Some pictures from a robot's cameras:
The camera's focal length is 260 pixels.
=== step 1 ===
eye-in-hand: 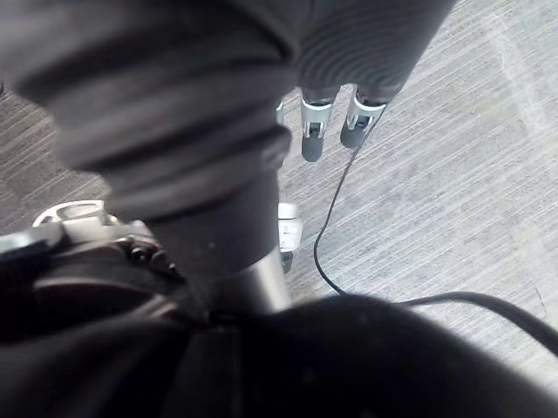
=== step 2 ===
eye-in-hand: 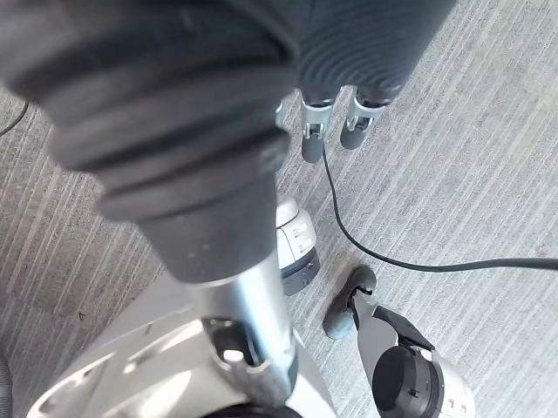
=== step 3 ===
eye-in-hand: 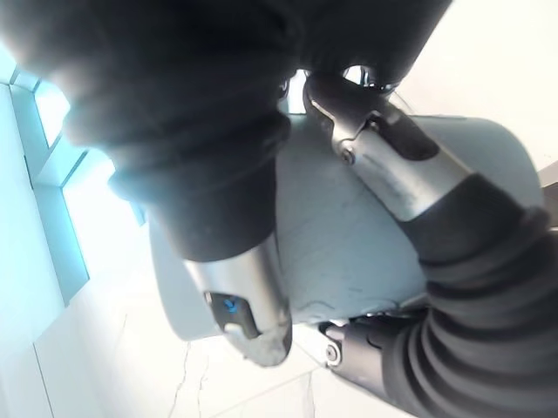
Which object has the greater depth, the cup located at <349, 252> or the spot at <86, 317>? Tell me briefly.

I'd go with the spot at <86, 317>.

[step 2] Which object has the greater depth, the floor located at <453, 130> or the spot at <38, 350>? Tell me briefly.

The spot at <38, 350> is the farther one.

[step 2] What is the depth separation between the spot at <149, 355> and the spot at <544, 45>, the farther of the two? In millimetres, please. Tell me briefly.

It's 441 mm deeper.

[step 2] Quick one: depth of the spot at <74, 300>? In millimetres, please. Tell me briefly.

I'd estimate 668 mm.

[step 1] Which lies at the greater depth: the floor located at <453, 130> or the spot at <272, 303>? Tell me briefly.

The farther one is the floor located at <453, 130>.

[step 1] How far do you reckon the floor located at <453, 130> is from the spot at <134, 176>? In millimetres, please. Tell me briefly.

It comes to 789 mm.

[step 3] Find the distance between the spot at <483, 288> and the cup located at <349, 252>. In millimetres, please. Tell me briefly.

The distance is about 34 mm.

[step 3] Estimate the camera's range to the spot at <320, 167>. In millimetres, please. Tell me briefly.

81 mm, roughly.

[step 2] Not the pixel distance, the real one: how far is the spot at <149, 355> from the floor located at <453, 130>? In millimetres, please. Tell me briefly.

roughly 719 mm

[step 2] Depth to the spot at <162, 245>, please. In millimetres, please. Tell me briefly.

69 mm, roughly.

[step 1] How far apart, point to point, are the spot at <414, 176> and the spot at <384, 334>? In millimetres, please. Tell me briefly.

About 698 mm apart.

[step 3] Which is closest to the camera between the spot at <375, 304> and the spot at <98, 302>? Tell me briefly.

Should be the spot at <375, 304>.

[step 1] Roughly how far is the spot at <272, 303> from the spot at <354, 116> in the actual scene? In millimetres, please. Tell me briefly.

About 111 mm apart.

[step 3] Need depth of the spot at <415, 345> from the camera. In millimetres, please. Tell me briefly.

It's about 81 mm away.

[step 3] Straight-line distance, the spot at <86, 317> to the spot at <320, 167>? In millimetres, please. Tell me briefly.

That's roughly 1355 mm.

